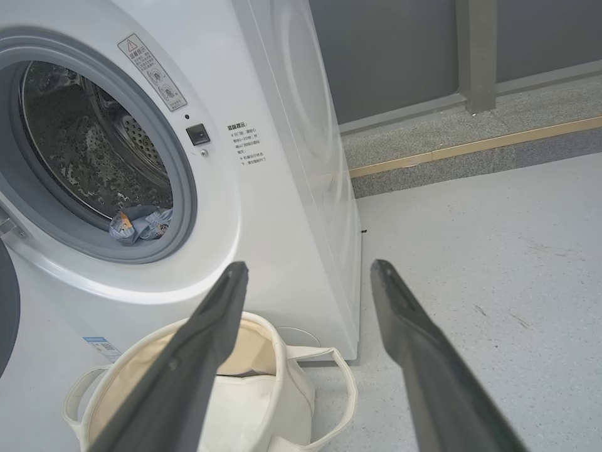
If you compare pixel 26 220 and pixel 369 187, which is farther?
pixel 369 187

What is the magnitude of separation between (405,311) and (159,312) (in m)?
0.62

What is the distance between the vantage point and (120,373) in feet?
1.71

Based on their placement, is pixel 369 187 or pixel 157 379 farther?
pixel 369 187

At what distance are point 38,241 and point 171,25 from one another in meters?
0.50

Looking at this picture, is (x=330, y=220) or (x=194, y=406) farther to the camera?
(x=330, y=220)

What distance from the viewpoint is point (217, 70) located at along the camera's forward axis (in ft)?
1.11

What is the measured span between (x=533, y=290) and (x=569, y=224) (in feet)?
0.87

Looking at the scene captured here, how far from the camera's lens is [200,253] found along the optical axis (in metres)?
0.53

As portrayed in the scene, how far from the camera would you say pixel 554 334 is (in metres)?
0.55

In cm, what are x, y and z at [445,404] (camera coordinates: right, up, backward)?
(3.2, -3.9, -6.4)

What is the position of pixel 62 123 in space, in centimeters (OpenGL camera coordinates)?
(-56.7, 24.2, -75.9)

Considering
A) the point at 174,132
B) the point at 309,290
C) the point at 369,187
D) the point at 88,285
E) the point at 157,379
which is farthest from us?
the point at 369,187

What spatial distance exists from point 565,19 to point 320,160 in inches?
49.49

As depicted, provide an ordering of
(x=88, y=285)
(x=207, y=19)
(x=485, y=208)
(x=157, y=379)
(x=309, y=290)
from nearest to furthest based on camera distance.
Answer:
(x=157, y=379) < (x=207, y=19) < (x=309, y=290) < (x=88, y=285) < (x=485, y=208)

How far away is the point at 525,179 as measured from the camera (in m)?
0.98

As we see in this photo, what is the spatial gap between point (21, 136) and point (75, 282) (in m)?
0.28

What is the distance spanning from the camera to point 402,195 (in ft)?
3.69

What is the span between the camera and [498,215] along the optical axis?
883mm

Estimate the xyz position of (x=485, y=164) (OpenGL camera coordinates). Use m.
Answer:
(0.627, 0.208, -1.046)

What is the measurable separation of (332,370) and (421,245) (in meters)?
0.45

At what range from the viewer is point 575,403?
44.8cm

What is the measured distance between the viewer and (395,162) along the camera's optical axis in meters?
1.10
